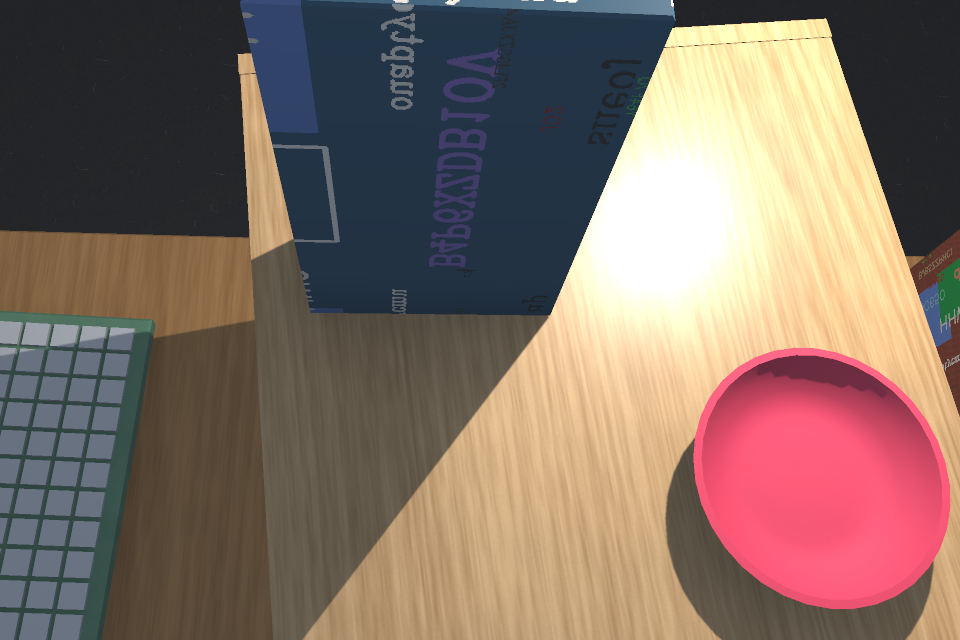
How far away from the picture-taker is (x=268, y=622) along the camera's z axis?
1.928ft

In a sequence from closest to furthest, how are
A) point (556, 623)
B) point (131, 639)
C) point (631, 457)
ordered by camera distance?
point (556, 623), point (631, 457), point (131, 639)

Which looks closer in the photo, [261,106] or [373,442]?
[373,442]

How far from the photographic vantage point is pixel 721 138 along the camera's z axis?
40.0cm

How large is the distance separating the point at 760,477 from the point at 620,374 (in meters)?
0.064

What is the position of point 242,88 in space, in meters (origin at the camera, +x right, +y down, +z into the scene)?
(-0.101, -0.099, 0.388)

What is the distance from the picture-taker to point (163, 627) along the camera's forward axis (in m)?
0.581

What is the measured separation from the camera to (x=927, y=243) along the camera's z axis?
60.35 inches

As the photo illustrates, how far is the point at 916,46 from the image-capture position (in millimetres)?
1688

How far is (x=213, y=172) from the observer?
1.465 m

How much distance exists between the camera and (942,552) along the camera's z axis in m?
0.341

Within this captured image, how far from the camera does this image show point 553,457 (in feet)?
1.119

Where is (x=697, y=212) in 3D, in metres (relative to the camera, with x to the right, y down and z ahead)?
(0.092, -0.045, 0.385)

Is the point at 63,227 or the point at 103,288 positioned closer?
the point at 103,288

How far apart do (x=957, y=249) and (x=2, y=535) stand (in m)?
0.654

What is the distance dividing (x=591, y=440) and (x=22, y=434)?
430 millimetres

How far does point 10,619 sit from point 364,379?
36.2cm
